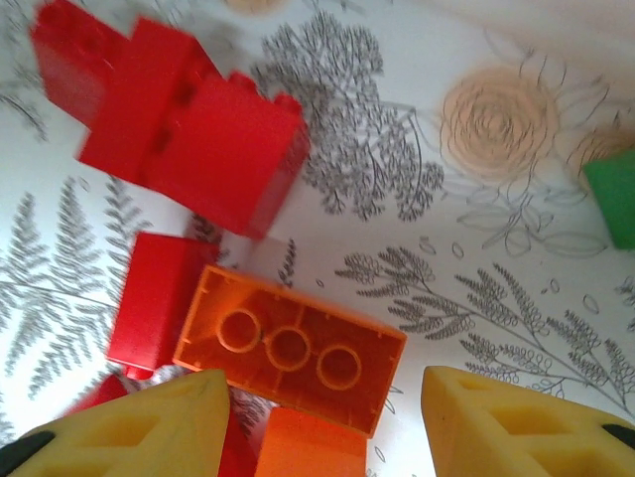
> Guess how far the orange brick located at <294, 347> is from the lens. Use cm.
11.8 centimeters.
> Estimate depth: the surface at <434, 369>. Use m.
0.087 meters.
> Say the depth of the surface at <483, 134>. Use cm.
13.6 centimeters.
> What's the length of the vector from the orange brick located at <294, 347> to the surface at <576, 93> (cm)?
13.0 centimeters.
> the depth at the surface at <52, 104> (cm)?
14.9 centimeters.
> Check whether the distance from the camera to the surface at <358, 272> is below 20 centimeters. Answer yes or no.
Yes.
